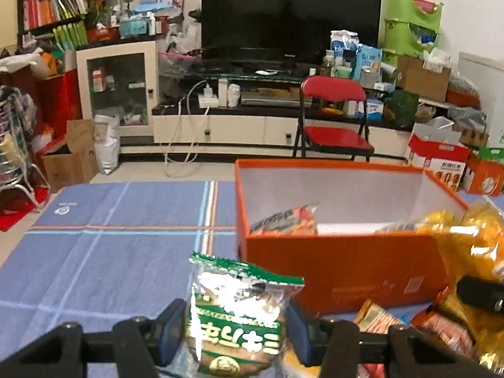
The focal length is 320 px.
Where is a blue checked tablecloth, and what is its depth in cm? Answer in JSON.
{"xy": [96, 252], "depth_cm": 39.4}
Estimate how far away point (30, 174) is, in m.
1.233
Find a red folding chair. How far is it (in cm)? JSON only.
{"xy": [335, 136], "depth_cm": 128.3}
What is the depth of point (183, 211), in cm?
48.3
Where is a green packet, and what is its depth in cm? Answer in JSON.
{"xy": [238, 317], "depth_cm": 11.9}
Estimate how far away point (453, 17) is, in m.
1.469
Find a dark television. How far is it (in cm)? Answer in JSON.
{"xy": [290, 10], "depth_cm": 142.5}
